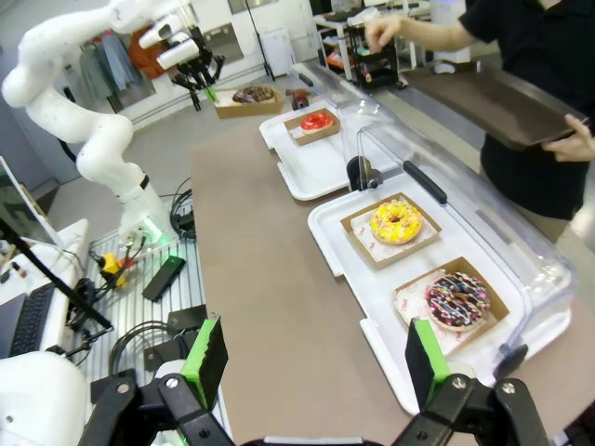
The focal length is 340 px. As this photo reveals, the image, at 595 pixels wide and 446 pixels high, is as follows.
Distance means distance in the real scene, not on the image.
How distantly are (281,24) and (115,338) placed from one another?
12.889ft

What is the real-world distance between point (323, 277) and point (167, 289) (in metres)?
0.497

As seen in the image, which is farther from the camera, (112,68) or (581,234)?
(112,68)

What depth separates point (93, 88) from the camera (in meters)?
3.066

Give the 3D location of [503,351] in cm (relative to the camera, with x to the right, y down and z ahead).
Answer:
(26.0, 15.3, 35.1)

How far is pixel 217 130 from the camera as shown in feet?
10.009

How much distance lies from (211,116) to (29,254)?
10.303 ft

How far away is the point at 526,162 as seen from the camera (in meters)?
0.577

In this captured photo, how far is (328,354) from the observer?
485 millimetres

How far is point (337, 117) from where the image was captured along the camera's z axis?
3.095 feet

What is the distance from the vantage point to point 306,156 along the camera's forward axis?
868mm

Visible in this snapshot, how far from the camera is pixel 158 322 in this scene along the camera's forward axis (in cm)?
75.2

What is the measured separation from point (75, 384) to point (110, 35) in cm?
387.1

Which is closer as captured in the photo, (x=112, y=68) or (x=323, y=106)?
(x=323, y=106)

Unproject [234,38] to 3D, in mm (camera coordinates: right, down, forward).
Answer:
(-749, -2278, 3494)

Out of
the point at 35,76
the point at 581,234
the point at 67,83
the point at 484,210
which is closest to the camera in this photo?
the point at 484,210

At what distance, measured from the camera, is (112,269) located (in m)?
0.891

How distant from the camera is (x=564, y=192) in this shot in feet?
1.787

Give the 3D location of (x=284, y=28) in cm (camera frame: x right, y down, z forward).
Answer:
(-16.4, -239.5, 348.5)

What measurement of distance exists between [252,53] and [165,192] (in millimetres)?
2270

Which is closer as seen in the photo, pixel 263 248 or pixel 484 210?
pixel 484 210

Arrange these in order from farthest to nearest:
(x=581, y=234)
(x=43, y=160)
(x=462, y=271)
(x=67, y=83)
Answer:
(x=43, y=160)
(x=67, y=83)
(x=581, y=234)
(x=462, y=271)

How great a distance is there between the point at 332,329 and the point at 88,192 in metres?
3.508
